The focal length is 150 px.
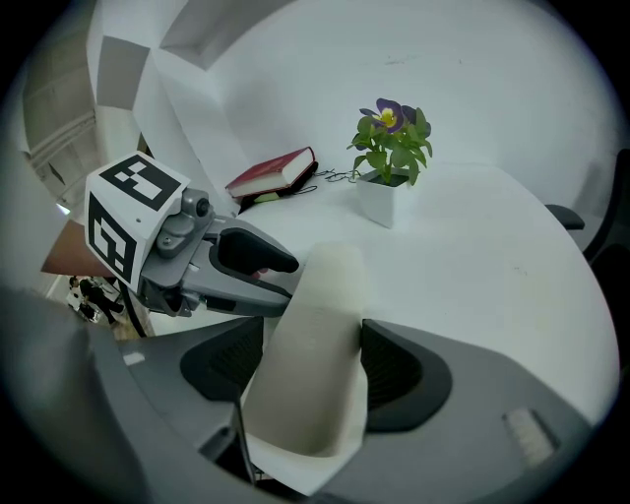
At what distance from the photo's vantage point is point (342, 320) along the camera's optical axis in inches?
3.53

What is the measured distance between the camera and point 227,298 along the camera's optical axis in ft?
0.316

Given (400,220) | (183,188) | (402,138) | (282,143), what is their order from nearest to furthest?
(183,188) → (402,138) → (400,220) → (282,143)

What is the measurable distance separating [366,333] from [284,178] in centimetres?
34.3

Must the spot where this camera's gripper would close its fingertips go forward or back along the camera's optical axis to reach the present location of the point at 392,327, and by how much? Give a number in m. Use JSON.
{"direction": "back", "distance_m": 0.038}

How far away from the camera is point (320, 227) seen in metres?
0.247

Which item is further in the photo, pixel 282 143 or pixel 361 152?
pixel 282 143

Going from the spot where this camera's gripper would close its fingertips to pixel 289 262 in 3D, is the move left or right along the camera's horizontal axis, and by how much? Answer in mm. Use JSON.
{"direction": "left", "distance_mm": 21}

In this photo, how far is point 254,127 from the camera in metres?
0.405

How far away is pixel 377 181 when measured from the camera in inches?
7.33

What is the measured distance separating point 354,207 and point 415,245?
0.134m

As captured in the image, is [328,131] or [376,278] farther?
[328,131]

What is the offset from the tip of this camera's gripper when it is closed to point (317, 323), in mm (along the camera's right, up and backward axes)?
(9, 5, 18)

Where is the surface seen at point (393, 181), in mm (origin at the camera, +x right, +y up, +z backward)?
(107, 88, -176)

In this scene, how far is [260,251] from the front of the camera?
0.539 ft

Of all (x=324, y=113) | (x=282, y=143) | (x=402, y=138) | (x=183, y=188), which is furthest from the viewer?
(x=282, y=143)

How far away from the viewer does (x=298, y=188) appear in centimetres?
41.4

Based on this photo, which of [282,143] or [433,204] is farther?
[282,143]

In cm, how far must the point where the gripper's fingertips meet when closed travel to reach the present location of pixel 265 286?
4.1

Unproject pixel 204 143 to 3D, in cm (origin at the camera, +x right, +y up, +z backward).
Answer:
(-35.0, 33.4, -35.3)

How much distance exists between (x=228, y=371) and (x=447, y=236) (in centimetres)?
23.7

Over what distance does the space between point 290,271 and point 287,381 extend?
12.3cm

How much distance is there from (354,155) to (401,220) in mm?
313

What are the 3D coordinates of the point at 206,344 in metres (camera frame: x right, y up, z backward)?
(-0.044, -0.039, -0.046)

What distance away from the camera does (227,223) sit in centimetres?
14.7

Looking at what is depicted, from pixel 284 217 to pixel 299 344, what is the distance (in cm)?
27.6

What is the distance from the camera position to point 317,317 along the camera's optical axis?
92 mm
